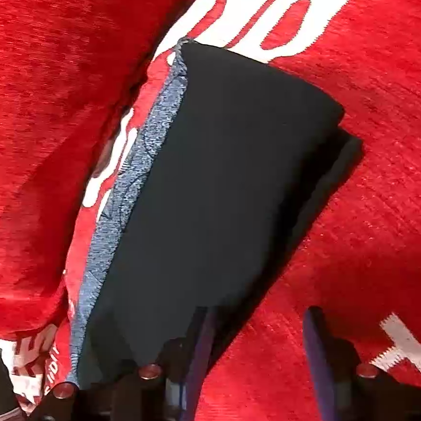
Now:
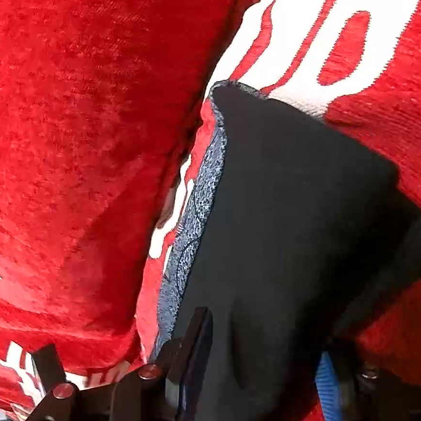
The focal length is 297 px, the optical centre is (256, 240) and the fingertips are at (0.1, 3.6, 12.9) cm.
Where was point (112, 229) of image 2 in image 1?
[53, 178]
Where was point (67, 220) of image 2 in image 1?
[12, 166]
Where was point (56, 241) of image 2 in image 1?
out of view
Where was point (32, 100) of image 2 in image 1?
out of view
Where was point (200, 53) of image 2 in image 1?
[155, 19]
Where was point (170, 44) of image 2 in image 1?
[134, 8]
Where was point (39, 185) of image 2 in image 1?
out of view
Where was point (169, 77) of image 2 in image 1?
[127, 36]
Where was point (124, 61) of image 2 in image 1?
[92, 16]
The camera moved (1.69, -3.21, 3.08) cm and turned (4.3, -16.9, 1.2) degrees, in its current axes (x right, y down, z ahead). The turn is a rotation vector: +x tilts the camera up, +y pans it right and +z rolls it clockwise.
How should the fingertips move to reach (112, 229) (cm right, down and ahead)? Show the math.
In image 1: (53, 178)
Lens distortion: too large to triangulate
Estimated depth ≈ 29.7 cm
Right of the camera ≈ -15.7 cm
Down from the camera ≈ -1.1 cm
Offset = (right, down, depth) - fingertips = (-15.7, -1.1, 29.7) - (0.1, 3.6, 12.9) = (-15.8, -4.7, 16.8) cm
If I closed now, would that point be between the fingertips? no
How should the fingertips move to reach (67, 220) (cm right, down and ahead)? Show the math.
In image 1: (12, 166)
Lens distortion: too large to triangulate
Estimated depth ≈ 26.0 cm
Right of the camera ≈ -19.5 cm
Down from the camera ≈ -2.0 cm
Offset = (right, down, depth) - fingertips = (-19.5, -2.0, 26.0) - (0.1, 3.6, 12.9) = (-19.6, -5.6, 13.1) cm
If I closed now, would that point be between the fingertips? no
